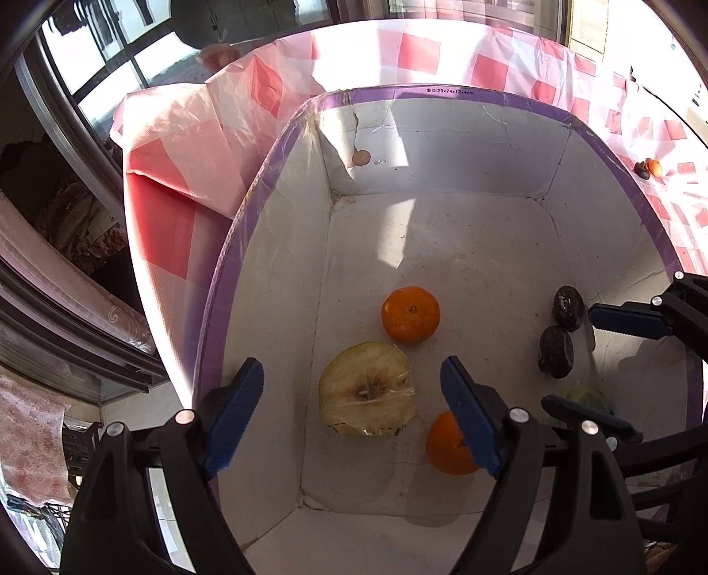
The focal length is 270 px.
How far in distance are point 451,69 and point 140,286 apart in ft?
1.391

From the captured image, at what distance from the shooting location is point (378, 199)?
0.890ft

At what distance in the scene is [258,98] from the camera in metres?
0.191

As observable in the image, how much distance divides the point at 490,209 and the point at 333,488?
289 millimetres

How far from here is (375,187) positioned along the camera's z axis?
26.8 cm

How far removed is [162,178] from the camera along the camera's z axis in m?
0.088

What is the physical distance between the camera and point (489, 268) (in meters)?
0.219

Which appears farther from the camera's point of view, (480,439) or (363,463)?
(363,463)

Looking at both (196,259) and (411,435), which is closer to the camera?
(196,259)

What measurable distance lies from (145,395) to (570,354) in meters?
1.484

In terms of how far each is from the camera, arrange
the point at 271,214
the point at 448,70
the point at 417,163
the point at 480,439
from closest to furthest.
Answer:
the point at 480,439 < the point at 271,214 < the point at 417,163 < the point at 448,70

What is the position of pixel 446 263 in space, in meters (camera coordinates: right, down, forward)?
(0.082, -0.024, 0.228)

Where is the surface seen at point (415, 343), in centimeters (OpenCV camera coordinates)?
(4.5, 3.7, 18.9)

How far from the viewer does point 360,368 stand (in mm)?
169

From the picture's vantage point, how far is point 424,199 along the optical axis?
264mm

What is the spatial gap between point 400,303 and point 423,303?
16mm

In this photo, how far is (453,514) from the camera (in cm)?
13.4
